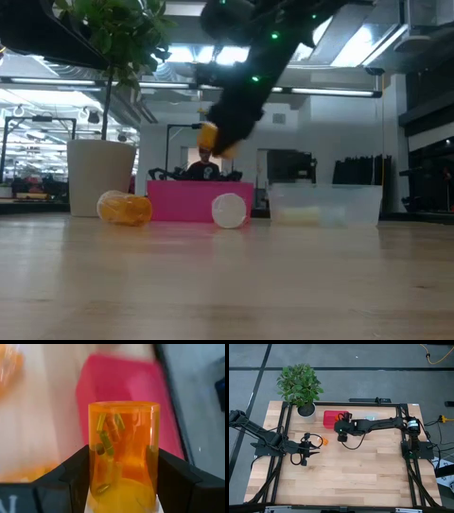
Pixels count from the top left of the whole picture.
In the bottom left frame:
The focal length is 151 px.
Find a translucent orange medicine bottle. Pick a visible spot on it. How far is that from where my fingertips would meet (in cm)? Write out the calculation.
Where the fingertips would meet: pixel (117, 454), depth ~ 10.9 cm
Translucent orange medicine bottle: pixel (124, 447), depth ~ 8.6 cm
Forward = object depth - fingertip depth = 8.6 - 10.9 = -2.3 cm
Right of the fingertips ~ 0.2 cm
Down from the fingertips ~ -0.8 cm
Distance = sqrt(forward**2 + right**2 + down**2) = sqrt((-2.3)**2 + 0.2**2 + (-0.8)**2) = 2.4 cm
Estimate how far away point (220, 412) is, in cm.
214.1
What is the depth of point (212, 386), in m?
2.179
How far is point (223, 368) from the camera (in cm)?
194.2
